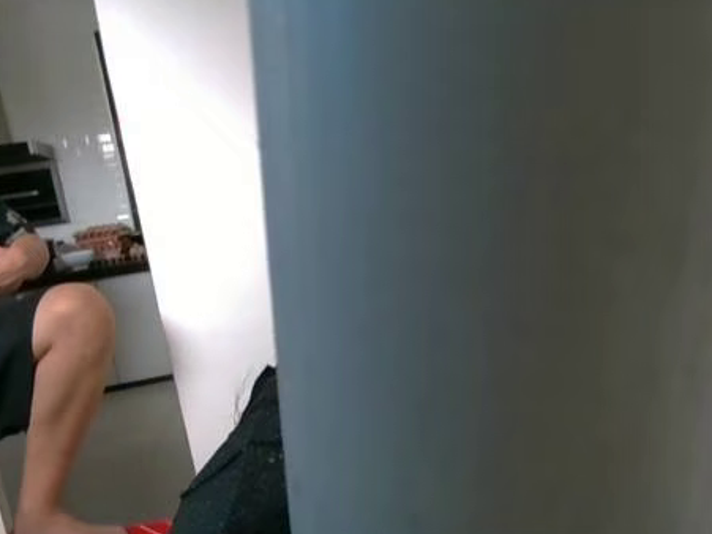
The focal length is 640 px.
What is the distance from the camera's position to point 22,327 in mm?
1074

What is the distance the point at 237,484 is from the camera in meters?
0.068

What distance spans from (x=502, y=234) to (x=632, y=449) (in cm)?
2.1

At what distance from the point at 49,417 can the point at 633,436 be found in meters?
1.154

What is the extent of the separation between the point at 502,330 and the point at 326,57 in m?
0.024

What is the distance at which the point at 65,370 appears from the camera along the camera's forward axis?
1.060 meters

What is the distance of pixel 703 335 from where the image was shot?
0.156ft

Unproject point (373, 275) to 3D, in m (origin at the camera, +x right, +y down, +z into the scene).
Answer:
(0.001, 0.001, 0.049)

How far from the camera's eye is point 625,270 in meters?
0.045

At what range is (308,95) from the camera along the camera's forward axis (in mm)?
49

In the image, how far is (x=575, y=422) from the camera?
4.9 cm

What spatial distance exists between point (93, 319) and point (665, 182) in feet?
3.703

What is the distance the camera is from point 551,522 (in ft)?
0.170

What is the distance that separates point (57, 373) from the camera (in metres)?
1.059

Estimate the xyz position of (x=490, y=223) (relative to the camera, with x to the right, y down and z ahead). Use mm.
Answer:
(9, -3, 45)

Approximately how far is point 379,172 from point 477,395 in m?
0.019

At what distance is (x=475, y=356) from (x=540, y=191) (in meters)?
0.013

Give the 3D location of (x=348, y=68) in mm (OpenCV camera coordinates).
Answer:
(-1, -14, 46)
